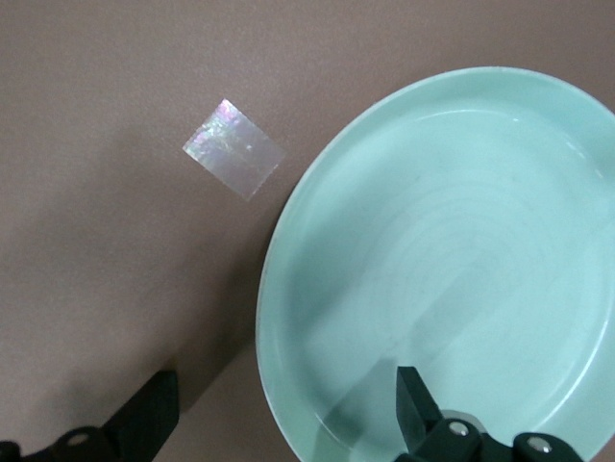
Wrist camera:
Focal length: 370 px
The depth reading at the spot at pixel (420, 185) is 15.1 centimetres.
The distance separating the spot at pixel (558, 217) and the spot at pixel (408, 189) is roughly 7.7 centimetres.
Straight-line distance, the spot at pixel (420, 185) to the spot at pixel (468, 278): 4.8 centimetres.
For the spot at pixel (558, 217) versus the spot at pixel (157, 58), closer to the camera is the spot at pixel (157, 58).
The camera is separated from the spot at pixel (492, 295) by 16.6 centimetres.
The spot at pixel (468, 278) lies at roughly 16.2 centimetres from the camera.
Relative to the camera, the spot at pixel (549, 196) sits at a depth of 16.6 centimetres.
